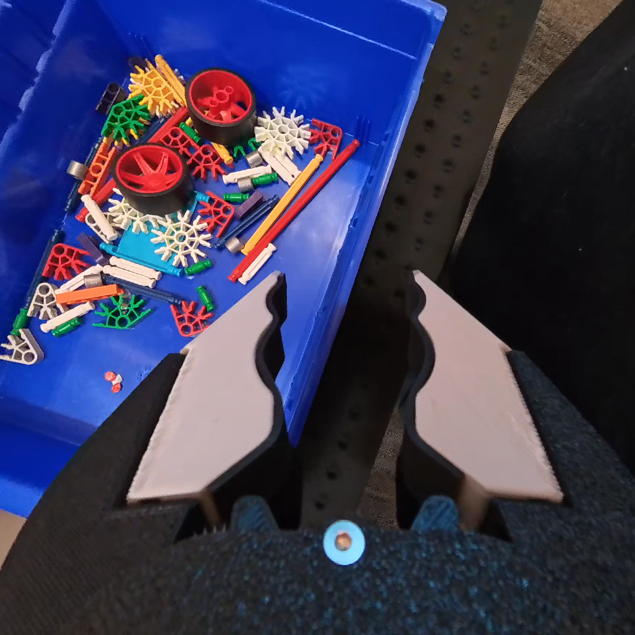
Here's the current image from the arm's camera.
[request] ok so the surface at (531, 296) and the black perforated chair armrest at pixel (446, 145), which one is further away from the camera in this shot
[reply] The black perforated chair armrest at pixel (446, 145).
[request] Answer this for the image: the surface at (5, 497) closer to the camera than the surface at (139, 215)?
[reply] Yes.
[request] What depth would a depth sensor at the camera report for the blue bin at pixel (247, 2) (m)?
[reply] 0.187 meters.
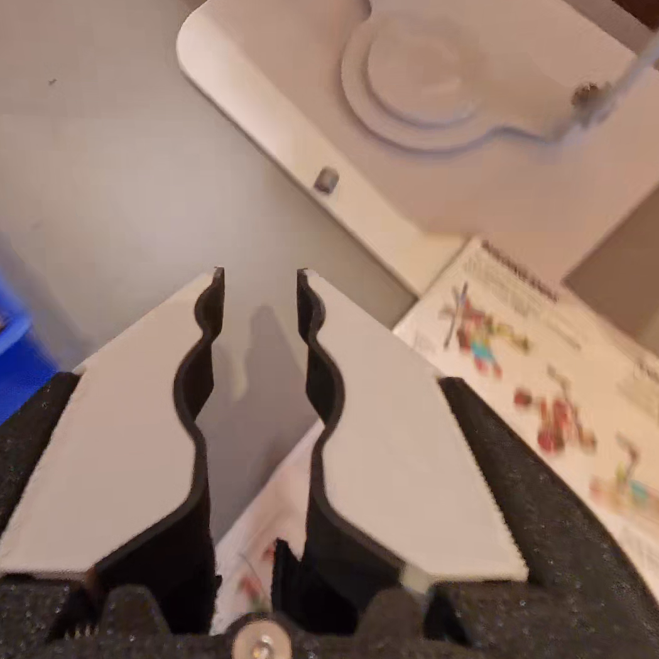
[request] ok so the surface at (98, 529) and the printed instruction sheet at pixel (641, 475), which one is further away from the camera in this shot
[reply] The printed instruction sheet at pixel (641, 475).
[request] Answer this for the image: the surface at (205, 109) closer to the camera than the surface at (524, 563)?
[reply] No.
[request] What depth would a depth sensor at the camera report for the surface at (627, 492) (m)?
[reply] 0.213 meters.
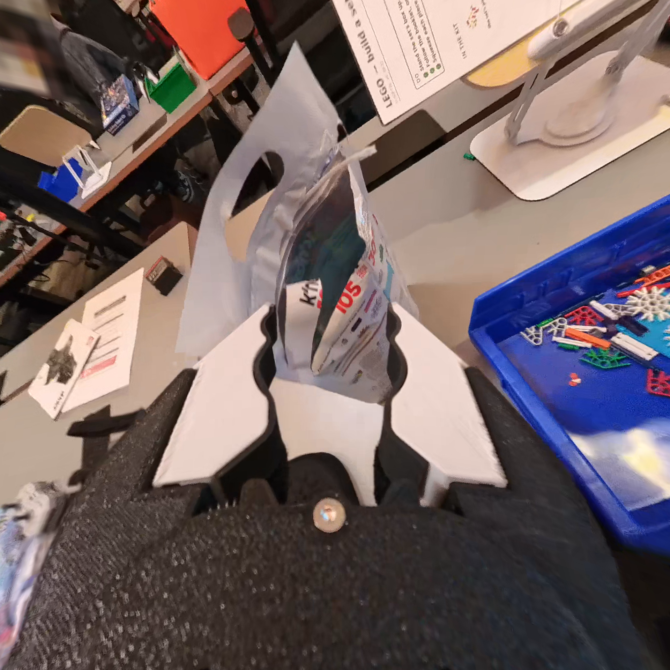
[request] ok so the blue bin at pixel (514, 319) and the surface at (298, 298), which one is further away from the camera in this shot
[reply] The blue bin at pixel (514, 319).
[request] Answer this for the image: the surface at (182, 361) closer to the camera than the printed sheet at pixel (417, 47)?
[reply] No.
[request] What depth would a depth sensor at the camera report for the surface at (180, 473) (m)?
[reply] 0.062 meters.
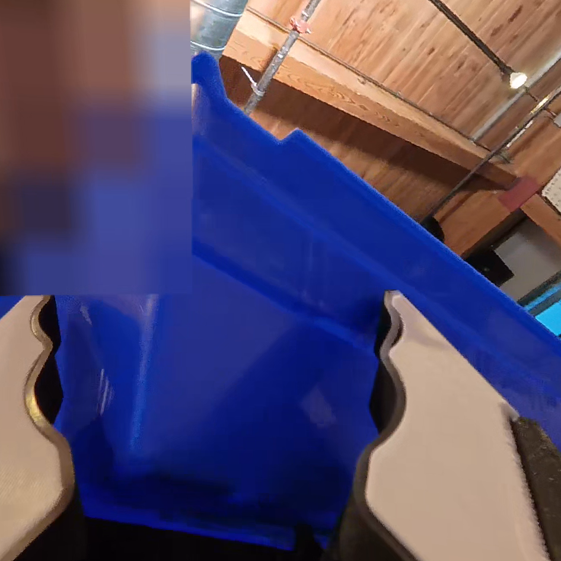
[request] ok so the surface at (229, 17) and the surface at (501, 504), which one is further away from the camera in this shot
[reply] The surface at (229, 17).
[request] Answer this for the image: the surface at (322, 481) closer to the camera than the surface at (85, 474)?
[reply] No.
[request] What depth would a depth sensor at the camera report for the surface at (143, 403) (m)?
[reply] 0.101 meters.
